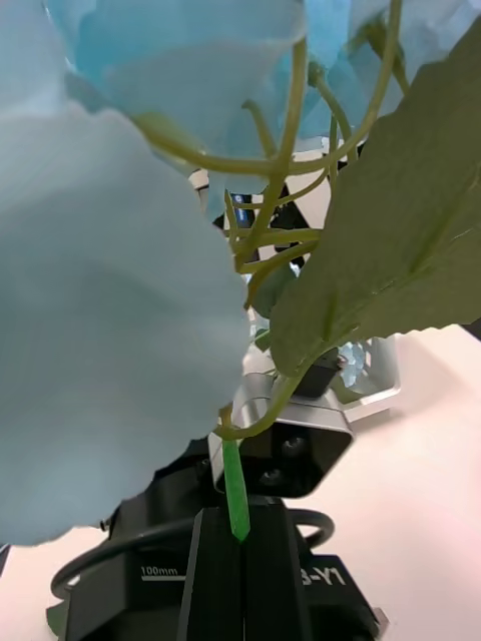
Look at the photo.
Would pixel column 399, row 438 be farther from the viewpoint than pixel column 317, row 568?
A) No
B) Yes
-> B)
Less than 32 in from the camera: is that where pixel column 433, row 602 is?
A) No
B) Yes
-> B)
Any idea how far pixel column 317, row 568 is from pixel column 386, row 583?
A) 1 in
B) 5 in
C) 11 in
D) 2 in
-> C)
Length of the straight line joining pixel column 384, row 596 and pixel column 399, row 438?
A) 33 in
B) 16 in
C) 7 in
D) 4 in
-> C)
